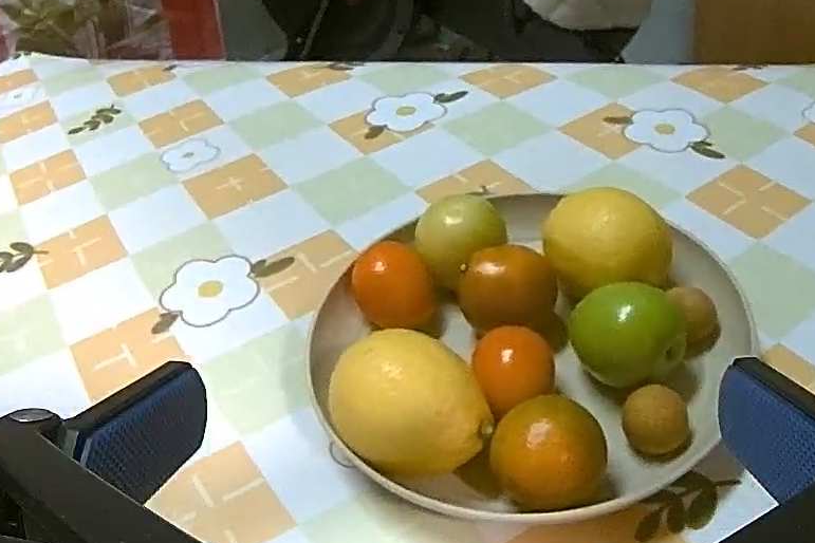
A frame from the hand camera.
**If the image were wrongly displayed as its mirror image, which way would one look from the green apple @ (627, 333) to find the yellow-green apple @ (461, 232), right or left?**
Right

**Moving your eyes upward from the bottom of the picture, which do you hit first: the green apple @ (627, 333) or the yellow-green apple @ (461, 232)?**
The green apple

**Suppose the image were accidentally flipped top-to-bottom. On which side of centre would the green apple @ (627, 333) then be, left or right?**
Right

